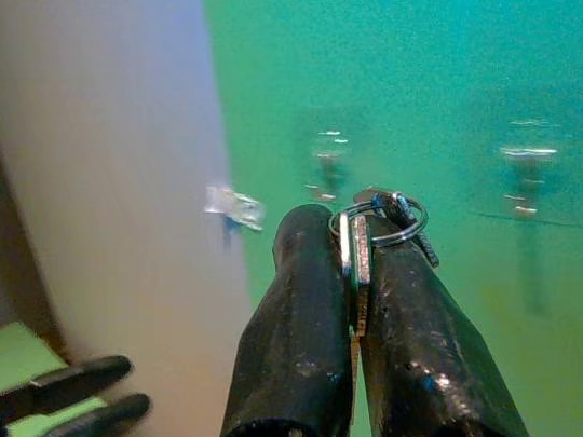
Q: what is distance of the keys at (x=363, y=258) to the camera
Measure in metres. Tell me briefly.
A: About 0.076 metres from the camera.
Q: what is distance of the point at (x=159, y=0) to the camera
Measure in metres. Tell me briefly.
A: About 0.356 metres from the camera.
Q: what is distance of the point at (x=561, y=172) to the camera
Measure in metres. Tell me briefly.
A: About 0.189 metres from the camera.
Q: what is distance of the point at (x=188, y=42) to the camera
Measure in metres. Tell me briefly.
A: About 0.348 metres from the camera.
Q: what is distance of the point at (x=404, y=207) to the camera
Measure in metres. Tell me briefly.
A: About 0.092 metres from the camera.
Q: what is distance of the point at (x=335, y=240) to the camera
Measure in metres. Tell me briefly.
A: About 0.084 metres from the camera.
